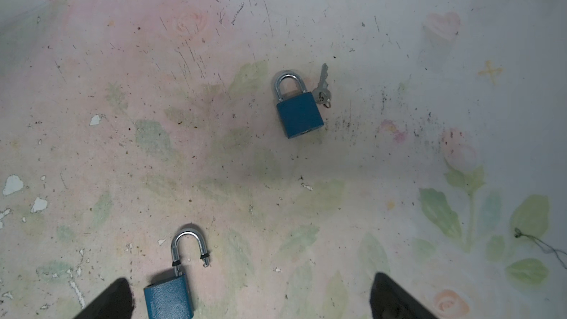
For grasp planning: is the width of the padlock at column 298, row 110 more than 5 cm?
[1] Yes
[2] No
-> [2]
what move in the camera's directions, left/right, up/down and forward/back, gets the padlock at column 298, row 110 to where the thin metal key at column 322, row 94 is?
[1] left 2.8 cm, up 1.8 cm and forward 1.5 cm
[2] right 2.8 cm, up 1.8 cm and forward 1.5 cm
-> [2]
